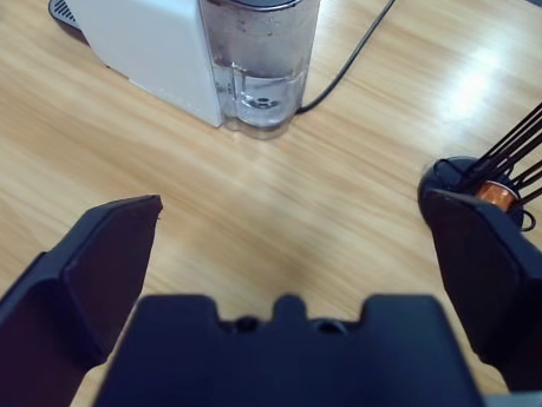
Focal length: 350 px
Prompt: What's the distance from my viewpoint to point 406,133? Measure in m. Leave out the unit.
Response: 0.405

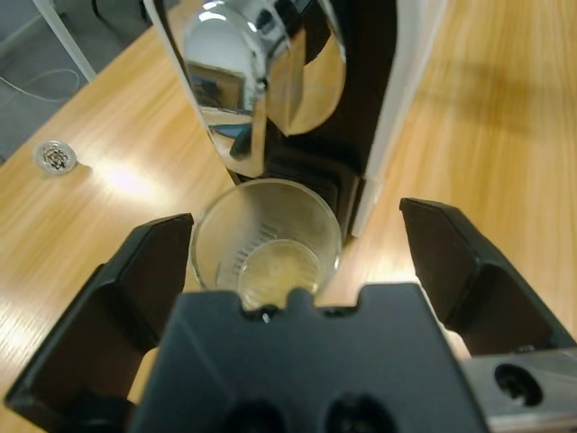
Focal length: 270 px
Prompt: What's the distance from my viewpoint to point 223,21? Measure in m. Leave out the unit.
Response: 0.073

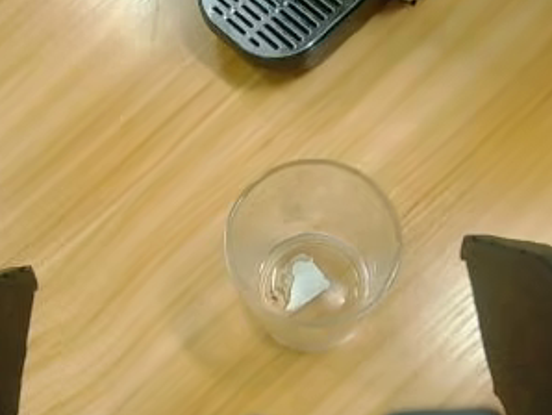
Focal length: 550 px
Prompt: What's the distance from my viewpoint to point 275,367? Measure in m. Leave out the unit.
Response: 0.285

